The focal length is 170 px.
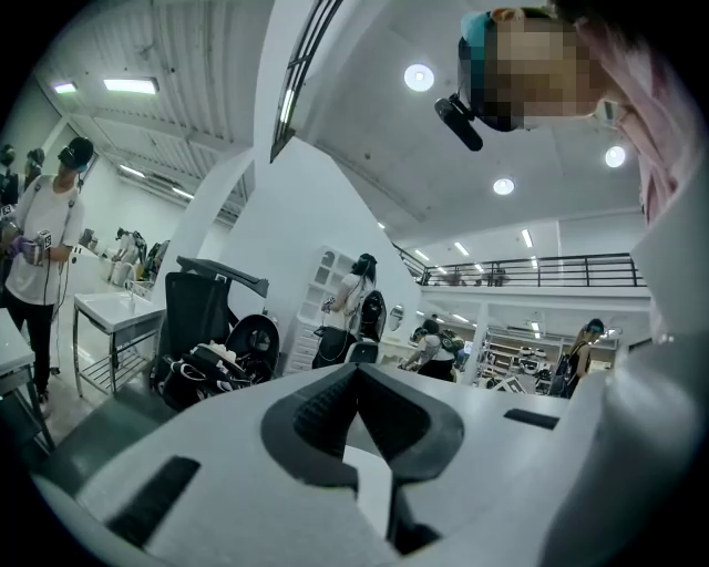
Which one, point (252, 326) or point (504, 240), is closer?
point (252, 326)

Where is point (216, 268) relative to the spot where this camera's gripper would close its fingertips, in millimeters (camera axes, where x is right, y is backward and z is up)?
(-932, -830, 144)

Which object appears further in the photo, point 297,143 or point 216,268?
point 297,143

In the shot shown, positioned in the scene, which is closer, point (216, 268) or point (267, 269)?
point (216, 268)

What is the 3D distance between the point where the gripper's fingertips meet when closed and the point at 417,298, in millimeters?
3847

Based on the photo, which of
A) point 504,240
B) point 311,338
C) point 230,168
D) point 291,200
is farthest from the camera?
point 504,240

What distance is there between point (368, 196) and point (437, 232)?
3128 mm

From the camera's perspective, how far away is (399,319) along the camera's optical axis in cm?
336.5

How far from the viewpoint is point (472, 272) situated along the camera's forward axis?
499.4 centimetres

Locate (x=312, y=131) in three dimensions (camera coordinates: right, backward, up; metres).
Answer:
(-1.109, -3.574, 4.133)

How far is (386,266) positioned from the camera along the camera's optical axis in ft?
10.40

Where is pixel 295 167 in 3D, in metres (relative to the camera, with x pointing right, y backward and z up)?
(-0.982, -2.409, 1.929)

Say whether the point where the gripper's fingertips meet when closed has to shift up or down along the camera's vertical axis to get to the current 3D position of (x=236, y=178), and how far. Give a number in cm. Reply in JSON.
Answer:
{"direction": "up", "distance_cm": 114.7}

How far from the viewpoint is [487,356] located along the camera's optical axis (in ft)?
11.65

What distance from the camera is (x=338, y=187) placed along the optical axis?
2.75 meters

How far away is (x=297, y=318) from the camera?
7.022ft

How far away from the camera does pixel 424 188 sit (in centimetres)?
500.1

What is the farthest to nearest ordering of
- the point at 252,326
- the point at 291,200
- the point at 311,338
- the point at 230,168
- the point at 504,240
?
1. the point at 504,240
2. the point at 291,200
3. the point at 311,338
4. the point at 230,168
5. the point at 252,326

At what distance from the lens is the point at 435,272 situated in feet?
19.27

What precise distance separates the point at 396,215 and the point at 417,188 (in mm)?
1507

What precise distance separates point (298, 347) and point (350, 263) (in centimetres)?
147.4

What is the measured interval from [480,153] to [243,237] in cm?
571.3

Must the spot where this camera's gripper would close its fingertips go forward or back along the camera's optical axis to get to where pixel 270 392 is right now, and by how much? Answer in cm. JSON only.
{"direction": "back", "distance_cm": 4.0}

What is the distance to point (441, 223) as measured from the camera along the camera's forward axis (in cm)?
589.8

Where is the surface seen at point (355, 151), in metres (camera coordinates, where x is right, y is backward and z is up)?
(0.050, -4.606, 4.256)

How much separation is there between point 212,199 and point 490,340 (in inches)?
239.65

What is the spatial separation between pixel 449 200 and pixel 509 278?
3.21 m
